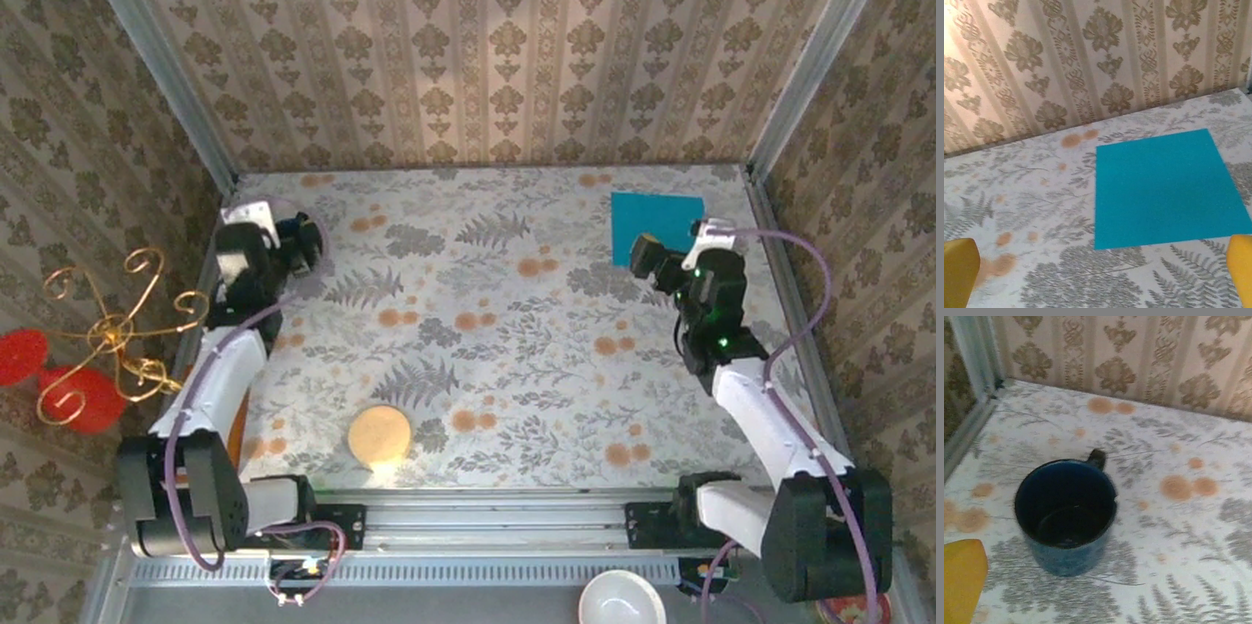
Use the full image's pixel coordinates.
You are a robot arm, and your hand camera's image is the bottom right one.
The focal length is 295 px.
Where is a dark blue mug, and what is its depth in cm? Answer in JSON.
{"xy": [1065, 515], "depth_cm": 32.9}
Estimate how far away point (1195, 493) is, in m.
0.38
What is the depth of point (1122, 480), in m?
0.38
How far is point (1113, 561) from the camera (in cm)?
31.0
